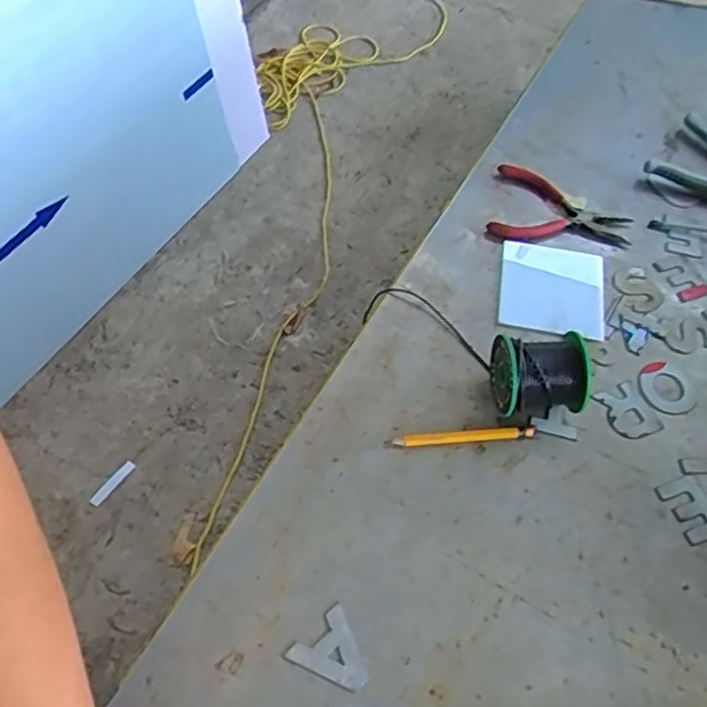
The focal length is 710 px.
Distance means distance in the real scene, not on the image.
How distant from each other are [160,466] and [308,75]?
1190 millimetres

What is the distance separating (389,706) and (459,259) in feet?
1.405

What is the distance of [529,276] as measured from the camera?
712 millimetres

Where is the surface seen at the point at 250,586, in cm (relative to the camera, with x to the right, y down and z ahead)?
(-7.7, 17.5, 53.5)

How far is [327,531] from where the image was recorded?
0.567 meters

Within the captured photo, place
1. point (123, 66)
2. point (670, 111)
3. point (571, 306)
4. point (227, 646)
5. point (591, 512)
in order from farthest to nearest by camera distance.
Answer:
point (123, 66) > point (670, 111) > point (571, 306) > point (591, 512) > point (227, 646)

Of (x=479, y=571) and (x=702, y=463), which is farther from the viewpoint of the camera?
(x=702, y=463)

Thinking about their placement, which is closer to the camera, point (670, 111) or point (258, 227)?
point (670, 111)

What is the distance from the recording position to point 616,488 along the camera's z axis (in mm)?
606

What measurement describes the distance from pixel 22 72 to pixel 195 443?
2.545 feet

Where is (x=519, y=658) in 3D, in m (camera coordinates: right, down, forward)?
(0.122, 0.226, 0.525)

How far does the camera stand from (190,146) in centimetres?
163.1

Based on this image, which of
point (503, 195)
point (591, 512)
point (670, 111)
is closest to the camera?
point (591, 512)

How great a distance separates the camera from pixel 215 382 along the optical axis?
1497 millimetres

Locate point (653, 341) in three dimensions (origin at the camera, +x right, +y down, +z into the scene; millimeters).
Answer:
(294, -12, 696)

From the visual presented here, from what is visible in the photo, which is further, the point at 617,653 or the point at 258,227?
the point at 258,227

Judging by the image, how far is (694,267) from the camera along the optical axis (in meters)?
0.750

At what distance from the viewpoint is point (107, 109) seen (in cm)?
145.6

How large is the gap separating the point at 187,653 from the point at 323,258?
4.119 feet

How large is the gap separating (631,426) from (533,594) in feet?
0.617

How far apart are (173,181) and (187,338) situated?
36.7cm

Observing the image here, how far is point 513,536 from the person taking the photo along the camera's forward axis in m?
0.576

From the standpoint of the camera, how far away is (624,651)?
21.13 inches
